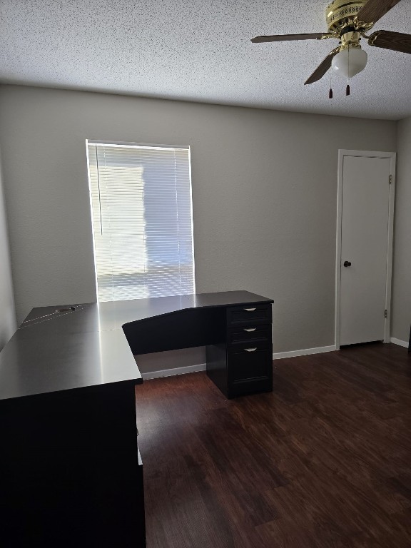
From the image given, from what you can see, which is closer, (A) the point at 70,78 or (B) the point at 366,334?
(A) the point at 70,78

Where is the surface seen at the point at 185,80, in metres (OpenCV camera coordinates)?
(-0.16, -1.53, 2.59)

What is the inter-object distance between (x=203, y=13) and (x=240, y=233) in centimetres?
192

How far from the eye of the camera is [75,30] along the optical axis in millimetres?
1881

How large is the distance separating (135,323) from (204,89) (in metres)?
2.04

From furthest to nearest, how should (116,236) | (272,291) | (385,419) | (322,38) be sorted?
(272,291), (116,236), (385,419), (322,38)

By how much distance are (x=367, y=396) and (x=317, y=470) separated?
1.12 m

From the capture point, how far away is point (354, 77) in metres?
2.59

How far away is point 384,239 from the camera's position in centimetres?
395

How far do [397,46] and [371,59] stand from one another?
2.75ft

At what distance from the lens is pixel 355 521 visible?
153cm

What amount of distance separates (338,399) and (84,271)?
2.43 metres

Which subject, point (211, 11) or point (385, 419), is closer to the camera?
point (211, 11)

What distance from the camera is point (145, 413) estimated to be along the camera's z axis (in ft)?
8.48

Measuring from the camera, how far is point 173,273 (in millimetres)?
3201

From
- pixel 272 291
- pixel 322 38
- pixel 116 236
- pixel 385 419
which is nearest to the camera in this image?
pixel 322 38

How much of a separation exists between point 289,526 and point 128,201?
8.54ft

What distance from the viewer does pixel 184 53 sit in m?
2.16

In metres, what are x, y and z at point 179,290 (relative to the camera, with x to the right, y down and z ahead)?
(-0.26, 0.16, 3.24)

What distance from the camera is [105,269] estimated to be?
2998 mm

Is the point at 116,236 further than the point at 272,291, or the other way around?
the point at 272,291

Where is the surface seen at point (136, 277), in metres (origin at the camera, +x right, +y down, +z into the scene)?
(-0.65, 0.03, 3.09)

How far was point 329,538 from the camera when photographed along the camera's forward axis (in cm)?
146
